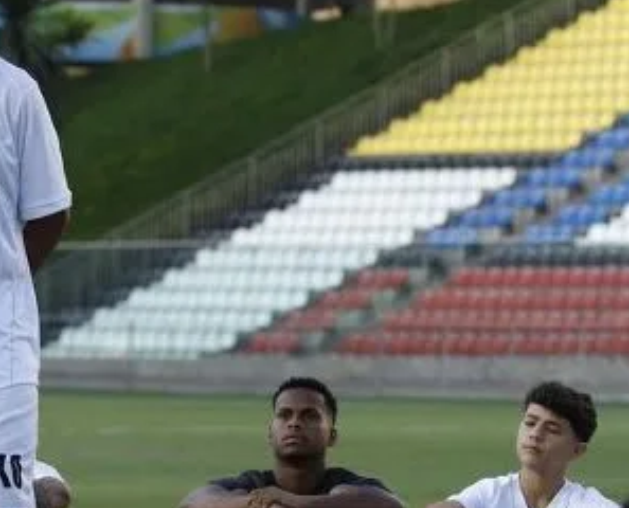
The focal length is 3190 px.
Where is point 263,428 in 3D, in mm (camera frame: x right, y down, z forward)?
(-511, 1760, 32119)

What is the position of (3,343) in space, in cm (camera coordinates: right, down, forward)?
(-85, 25, 869)

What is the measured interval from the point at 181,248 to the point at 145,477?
2233 centimetres

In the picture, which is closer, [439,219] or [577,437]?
[577,437]

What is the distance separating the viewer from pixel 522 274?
4339 centimetres

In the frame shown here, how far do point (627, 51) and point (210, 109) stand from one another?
380 inches

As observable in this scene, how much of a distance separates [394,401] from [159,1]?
27.9m

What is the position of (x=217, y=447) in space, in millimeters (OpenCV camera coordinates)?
(-867, 1725, 28372)

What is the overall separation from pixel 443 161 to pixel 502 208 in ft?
8.84

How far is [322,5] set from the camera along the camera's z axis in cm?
6996

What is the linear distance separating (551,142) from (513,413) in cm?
1442

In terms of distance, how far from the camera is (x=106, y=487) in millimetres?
23412

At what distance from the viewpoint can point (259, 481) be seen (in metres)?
10.9

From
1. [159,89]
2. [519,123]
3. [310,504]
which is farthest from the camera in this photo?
[159,89]

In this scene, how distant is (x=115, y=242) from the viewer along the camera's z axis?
4714 centimetres

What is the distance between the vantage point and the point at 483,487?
10980 millimetres

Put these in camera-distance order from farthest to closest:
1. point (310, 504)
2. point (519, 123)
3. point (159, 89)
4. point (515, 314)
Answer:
point (159, 89) → point (519, 123) → point (515, 314) → point (310, 504)

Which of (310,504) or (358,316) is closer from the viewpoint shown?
(310,504)

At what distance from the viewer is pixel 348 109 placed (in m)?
53.1

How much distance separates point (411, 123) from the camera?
51.9 metres

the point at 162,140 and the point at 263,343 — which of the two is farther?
the point at 162,140

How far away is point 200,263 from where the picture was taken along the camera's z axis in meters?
46.6

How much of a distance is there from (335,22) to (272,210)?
1323 centimetres
